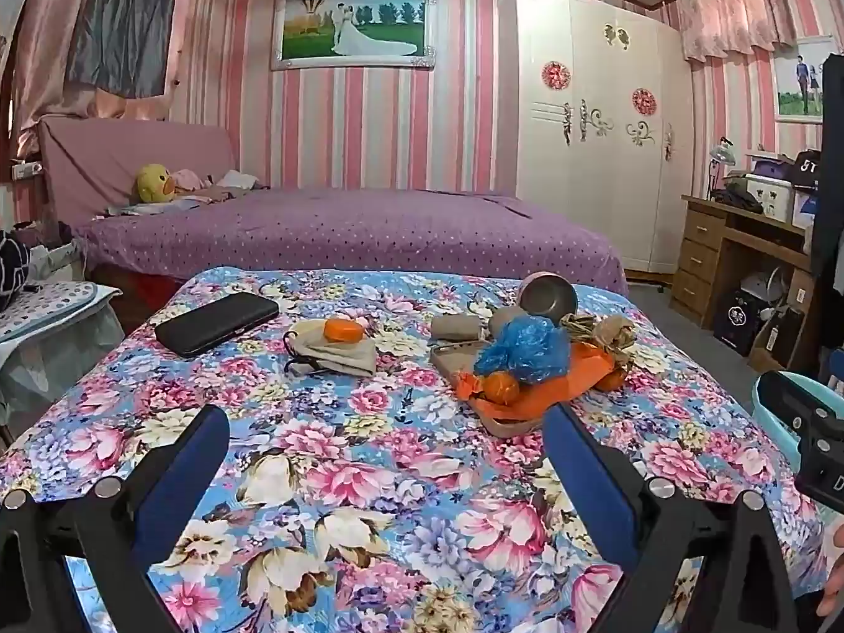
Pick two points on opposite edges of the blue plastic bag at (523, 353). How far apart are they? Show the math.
Actual span ~ 5.7 cm
Opposite edges: (519, 381), (530, 316)
Span in pixels = sqrt((530 - 519)**2 + (381 - 316)**2) = 66 px
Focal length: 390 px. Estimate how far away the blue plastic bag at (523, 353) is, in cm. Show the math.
Distance from the camera = focal length * actual span / span in pixels = 390 * 5.7 / 66 = 33.7 cm
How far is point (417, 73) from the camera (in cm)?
269.8
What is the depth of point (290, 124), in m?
2.88
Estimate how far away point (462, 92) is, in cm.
273.5
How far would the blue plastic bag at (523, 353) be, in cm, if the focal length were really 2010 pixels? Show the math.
Distance from the camera = focal length * actual span / span in pixels = 2010 * 5.7 / 66 = 173.6 cm
